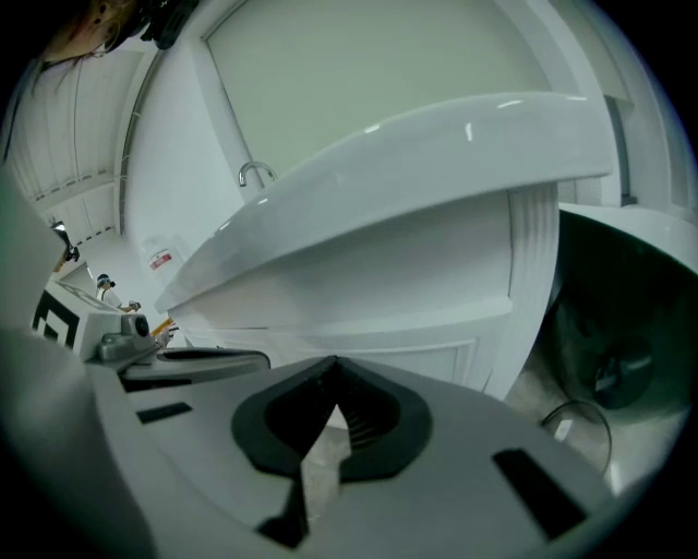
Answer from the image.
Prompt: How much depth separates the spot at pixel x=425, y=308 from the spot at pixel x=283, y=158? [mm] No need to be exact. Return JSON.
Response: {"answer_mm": 527}

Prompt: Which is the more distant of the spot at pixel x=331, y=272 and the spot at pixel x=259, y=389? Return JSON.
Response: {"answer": "spot at pixel x=331, y=272"}

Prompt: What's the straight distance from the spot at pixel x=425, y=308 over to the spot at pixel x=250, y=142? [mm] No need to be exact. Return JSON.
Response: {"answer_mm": 1044}

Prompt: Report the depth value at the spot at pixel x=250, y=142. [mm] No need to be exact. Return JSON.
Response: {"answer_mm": 652}

